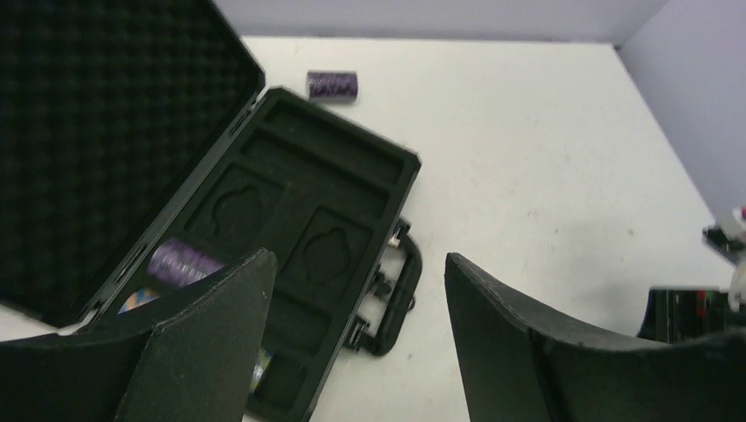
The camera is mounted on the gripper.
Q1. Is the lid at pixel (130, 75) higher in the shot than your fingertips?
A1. yes

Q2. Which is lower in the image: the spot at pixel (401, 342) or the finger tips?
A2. the spot at pixel (401, 342)

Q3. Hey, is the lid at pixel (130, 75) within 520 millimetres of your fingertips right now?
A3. yes

